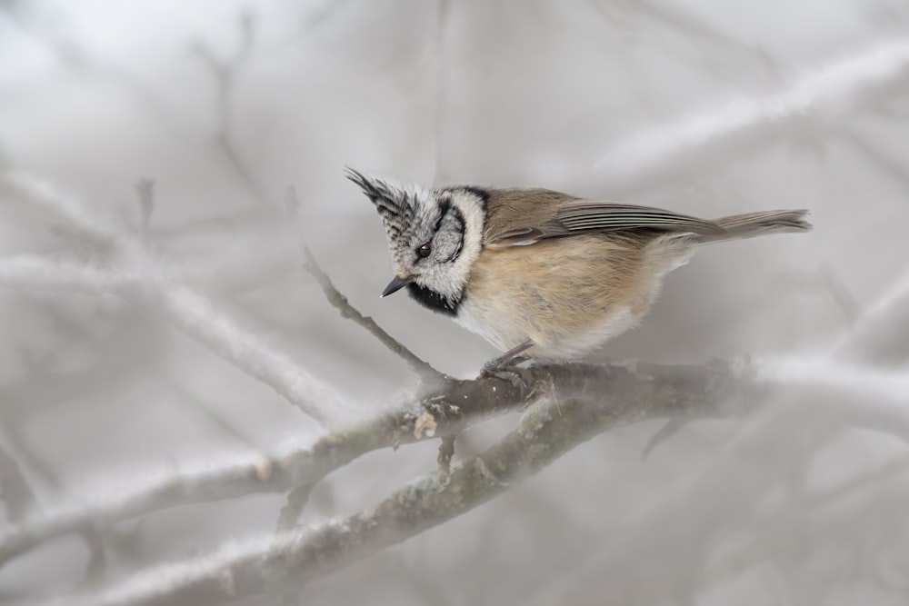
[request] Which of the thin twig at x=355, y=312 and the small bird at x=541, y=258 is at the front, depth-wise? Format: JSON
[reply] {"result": "thin twig"}
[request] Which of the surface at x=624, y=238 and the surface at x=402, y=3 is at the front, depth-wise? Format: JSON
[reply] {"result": "surface at x=624, y=238"}
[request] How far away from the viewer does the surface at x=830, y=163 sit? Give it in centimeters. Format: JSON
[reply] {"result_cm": 36.5}
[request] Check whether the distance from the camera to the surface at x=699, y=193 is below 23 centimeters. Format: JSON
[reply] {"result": false}
